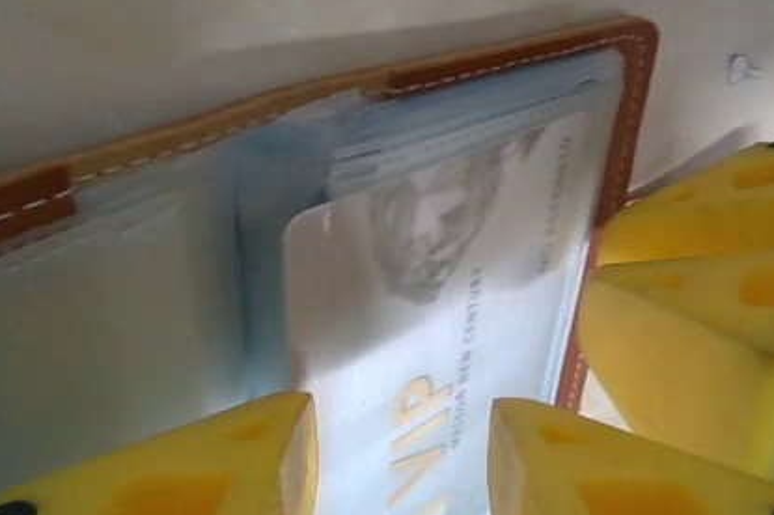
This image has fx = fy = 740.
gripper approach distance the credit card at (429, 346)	0.016m
